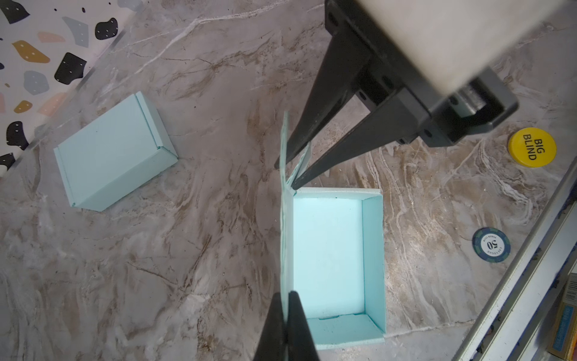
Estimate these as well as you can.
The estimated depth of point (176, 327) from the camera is 0.289 meters.
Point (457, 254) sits 0.261 meters from the camera.
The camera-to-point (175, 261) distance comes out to 0.304 meters.
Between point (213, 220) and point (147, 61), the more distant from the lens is point (147, 61).
